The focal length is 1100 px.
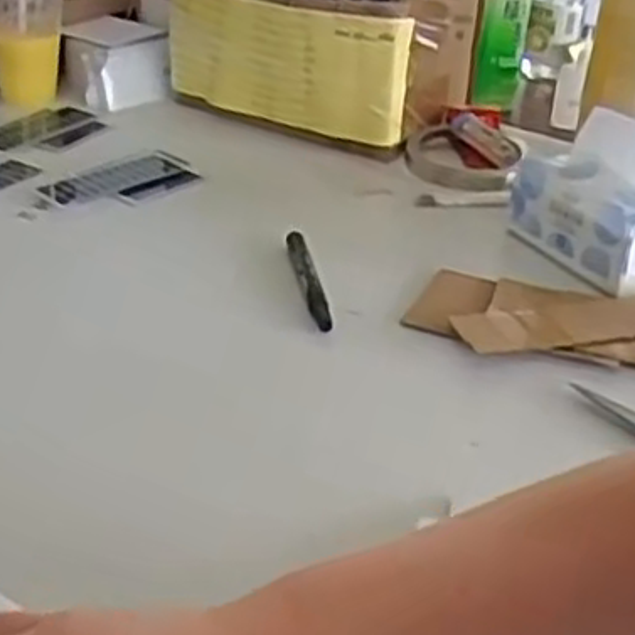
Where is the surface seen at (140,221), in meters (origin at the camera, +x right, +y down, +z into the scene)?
(-0.137, -0.075, 0.850)

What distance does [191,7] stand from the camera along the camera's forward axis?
3.344ft

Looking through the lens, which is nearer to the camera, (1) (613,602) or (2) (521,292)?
(1) (613,602)

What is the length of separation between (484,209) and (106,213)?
0.308 meters

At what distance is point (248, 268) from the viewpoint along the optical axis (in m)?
0.800

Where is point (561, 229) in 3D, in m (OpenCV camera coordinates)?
(0.182, -0.065, 0.822)

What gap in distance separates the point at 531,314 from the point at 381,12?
12.81 inches

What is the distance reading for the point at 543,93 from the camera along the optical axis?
1.217m

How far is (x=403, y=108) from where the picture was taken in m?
0.980

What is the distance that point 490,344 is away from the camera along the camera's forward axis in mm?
717

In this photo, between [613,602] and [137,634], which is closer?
[137,634]

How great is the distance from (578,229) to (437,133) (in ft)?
0.831

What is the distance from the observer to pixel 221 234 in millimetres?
843

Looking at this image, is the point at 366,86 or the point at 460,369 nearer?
the point at 460,369

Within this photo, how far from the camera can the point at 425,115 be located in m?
1.022

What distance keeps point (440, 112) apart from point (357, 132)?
95mm

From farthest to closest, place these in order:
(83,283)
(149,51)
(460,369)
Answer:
(149,51), (83,283), (460,369)

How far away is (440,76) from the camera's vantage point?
1.039 metres

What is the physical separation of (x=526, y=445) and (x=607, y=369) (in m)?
0.100

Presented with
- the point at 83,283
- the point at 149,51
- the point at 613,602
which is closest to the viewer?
the point at 613,602

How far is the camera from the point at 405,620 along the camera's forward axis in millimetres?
357

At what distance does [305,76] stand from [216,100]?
0.108 meters

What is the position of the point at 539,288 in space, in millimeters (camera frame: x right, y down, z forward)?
(161, -21, 799)
